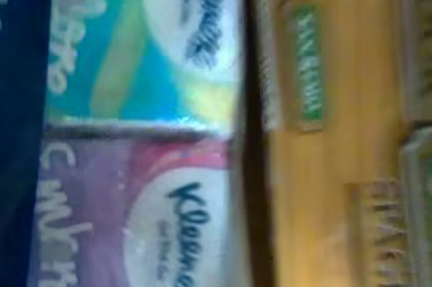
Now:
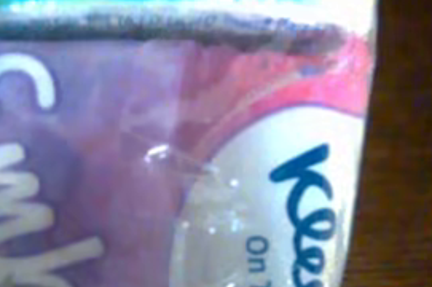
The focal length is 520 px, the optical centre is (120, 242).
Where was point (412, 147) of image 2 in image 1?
[261, 193]
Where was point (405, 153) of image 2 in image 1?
[257, 197]
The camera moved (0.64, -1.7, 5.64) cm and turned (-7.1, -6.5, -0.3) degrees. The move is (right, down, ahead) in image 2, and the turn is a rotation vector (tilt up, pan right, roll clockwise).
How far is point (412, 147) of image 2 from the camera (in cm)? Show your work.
In image 1: (261, 193)
Lens distortion: small
Without the rotation = (261, 193) rotated by (7.1, 6.5, 0.3) degrees = (331, 125)
Disparity in x = 331 - 412 = -81 px
Pixels from centre = 331 - 120 = 211 px
Depth = (focal length × move right - pixels from centre × move ahead) / disparity = (520 × 0.64 - 211 × 5.64) / (-81) = (332.8 - 1190.04) / (-81) = -857.24 / (-81) = 10.6 cm
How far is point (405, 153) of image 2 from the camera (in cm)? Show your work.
In image 1: (257, 197)
Lens distortion: small
Without the rotation = (257, 197) rotated by (7.1, 6.5, 0.3) degrees = (326, 129)
Disparity in x = 326 - 405 = -79 px
Pixels from centre = 326 - 120 = 206 px
Depth = (focal length × move right - pixels from centre × move ahead) / disparity = (520 × 0.64 - 206 × 5.64) / (-79) = (332.8 - 1161.84) / (-79) = -829.04 / (-79) = 10.5 cm
